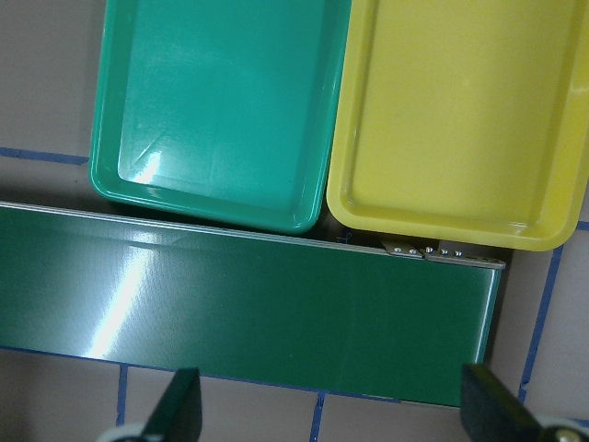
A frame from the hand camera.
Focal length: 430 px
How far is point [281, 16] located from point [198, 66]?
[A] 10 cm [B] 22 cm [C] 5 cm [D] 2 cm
[A] 10 cm

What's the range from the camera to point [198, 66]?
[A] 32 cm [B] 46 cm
[B] 46 cm

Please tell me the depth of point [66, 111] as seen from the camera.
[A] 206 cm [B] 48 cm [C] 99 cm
[B] 48 cm

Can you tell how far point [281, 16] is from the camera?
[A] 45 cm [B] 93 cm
[A] 45 cm

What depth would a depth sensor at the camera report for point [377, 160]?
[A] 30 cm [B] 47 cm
[B] 47 cm

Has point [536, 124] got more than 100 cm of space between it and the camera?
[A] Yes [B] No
[B] No

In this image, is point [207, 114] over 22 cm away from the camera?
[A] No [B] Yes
[B] Yes

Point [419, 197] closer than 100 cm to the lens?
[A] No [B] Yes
[B] Yes

